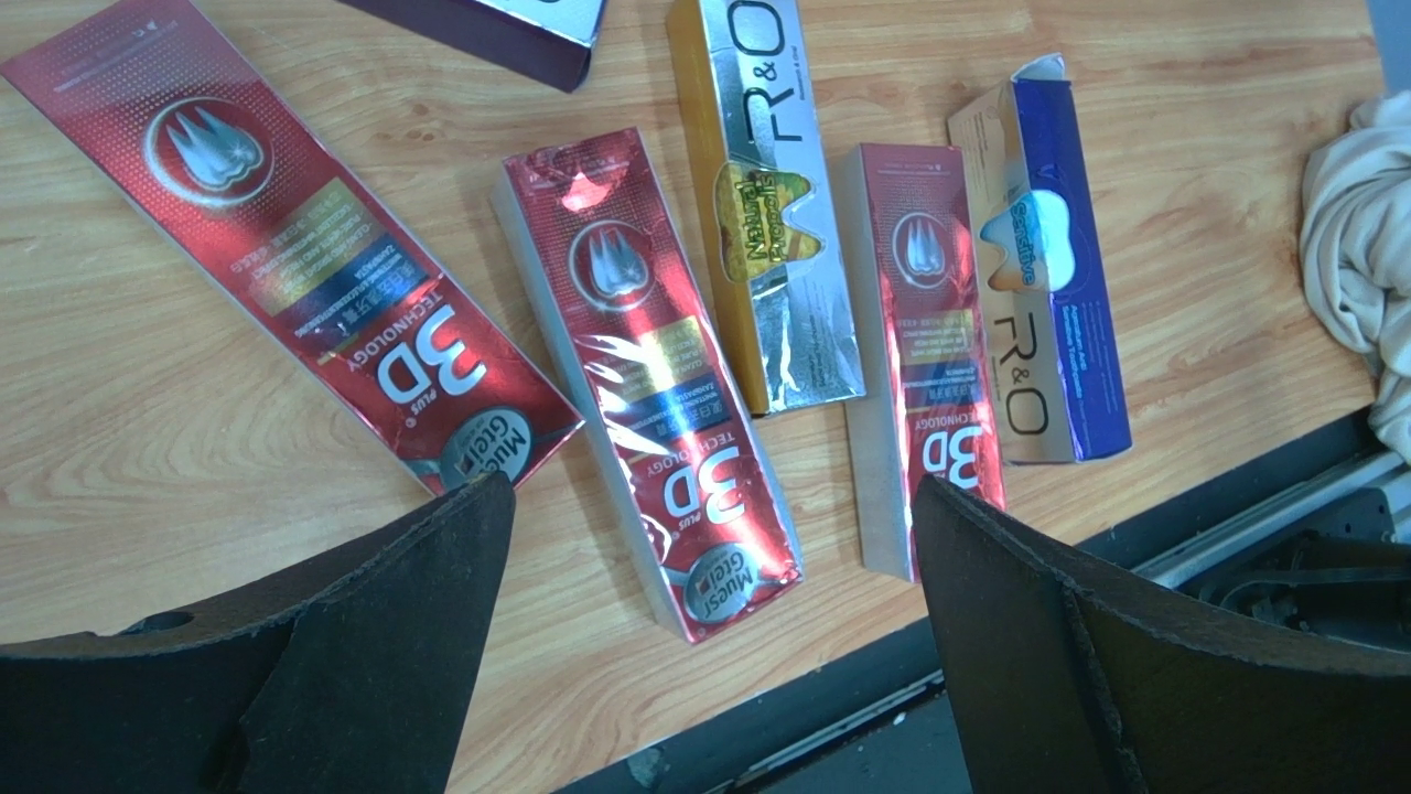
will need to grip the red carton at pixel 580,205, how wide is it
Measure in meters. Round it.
It's about 0.06 meters across.
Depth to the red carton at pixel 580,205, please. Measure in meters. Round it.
About 0.27 meters.
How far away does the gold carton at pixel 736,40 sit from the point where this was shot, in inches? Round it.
Approximately 12 inches.
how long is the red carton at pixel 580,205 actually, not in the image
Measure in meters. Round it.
About 0.19 meters, I think.
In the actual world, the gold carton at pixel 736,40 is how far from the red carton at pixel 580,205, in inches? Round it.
approx 4 inches
